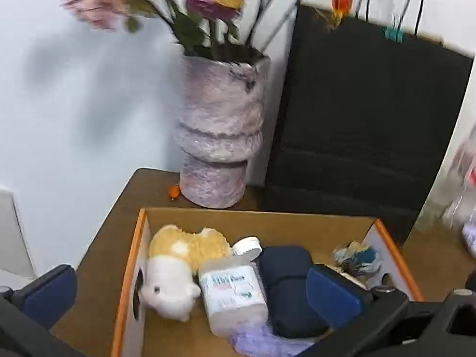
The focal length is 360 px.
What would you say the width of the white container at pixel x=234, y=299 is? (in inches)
2.6
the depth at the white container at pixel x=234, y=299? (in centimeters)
37.0
